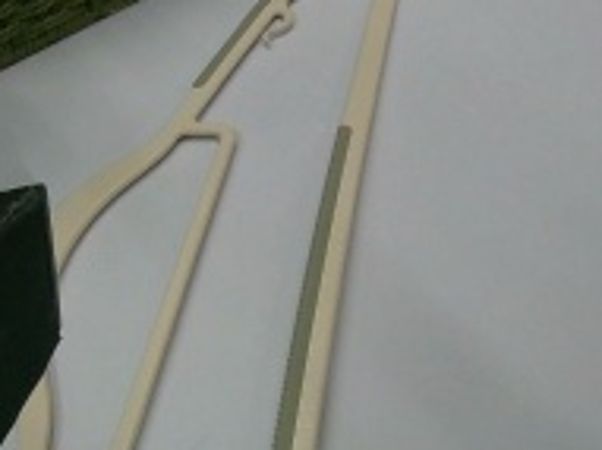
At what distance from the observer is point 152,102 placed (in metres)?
0.317

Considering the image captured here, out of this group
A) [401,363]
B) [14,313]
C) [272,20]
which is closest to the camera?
[14,313]

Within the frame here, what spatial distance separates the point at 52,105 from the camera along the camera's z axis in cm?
32.8

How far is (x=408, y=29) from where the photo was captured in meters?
0.322

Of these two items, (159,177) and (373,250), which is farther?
(159,177)

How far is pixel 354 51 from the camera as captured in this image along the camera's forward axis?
31.8 centimetres

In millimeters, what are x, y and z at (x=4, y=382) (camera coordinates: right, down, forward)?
(-34, 18, 80)

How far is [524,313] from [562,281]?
0.057 ft

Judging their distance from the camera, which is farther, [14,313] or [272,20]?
[272,20]

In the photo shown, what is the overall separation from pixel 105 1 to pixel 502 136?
228mm

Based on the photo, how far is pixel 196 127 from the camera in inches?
11.66

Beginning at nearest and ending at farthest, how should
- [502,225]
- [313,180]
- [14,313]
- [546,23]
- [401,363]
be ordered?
[14,313], [401,363], [502,225], [313,180], [546,23]

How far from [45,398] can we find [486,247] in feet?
0.502

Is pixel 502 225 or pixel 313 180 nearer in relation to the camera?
pixel 502 225

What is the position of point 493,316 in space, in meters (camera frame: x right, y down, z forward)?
(0.060, 0.028, 0.218)

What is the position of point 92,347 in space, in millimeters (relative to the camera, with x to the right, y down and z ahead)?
(-70, 41, 233)

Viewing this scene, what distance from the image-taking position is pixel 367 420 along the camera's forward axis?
20.4 centimetres

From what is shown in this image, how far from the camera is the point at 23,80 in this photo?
1.132 ft

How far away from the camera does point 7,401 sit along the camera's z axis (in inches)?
3.19

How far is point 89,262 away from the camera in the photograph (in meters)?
0.258

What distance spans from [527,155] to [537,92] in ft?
0.121

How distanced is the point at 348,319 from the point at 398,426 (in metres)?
0.039
